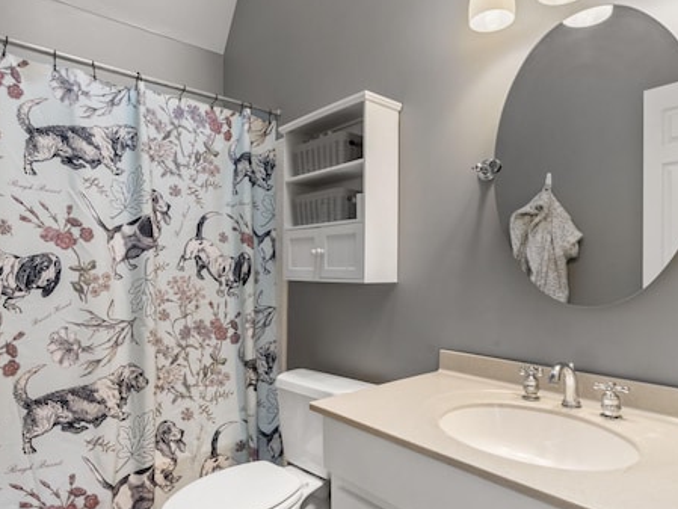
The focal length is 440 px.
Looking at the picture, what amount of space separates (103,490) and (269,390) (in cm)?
76

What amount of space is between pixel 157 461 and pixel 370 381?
0.94 m

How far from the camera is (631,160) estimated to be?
106cm

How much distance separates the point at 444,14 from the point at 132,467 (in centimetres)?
204

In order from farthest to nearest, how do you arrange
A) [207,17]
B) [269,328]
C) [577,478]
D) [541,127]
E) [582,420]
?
[207,17]
[269,328]
[541,127]
[582,420]
[577,478]

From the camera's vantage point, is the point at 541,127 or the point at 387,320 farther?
the point at 387,320

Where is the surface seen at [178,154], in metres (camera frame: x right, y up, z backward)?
(-0.67, 0.42, -1.92)

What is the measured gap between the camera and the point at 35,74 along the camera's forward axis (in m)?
1.64

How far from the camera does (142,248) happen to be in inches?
69.9

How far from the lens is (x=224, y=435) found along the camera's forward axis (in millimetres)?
1990

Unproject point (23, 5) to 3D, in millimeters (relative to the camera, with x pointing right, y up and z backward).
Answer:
(-1427, 1123, -2129)

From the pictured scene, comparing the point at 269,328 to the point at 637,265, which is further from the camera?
the point at 269,328

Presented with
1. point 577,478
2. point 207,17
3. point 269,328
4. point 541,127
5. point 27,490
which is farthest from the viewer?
point 207,17

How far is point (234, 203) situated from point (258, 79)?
77cm

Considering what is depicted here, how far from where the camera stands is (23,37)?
2122 mm

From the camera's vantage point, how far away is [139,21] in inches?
95.4

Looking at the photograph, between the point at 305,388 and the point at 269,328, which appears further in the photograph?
the point at 269,328

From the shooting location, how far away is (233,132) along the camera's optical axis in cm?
208

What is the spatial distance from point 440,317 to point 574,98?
752mm

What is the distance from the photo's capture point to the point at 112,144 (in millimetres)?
1766

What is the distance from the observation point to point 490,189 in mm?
1345

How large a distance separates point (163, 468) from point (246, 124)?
155cm

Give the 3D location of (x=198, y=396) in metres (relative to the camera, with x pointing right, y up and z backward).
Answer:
(-0.61, -0.63, -1.92)
